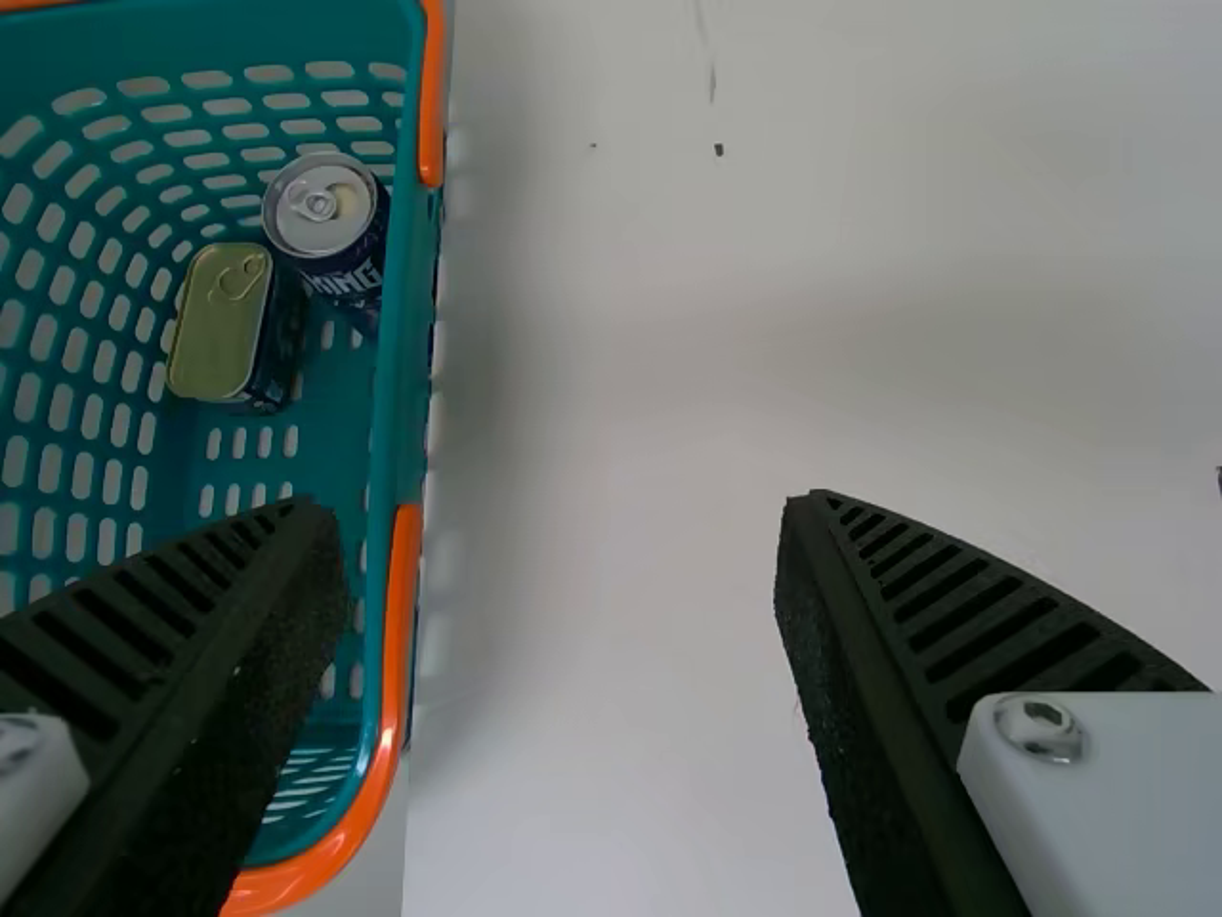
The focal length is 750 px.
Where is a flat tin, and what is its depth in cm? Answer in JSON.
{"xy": [222, 323], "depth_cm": 44.5}
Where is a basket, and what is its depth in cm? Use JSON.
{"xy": [398, 383], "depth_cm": 25.5}
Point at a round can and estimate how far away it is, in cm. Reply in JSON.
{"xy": [327, 207], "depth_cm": 33.5}
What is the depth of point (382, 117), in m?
0.40
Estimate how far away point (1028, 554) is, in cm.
28.4
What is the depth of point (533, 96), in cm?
35.5
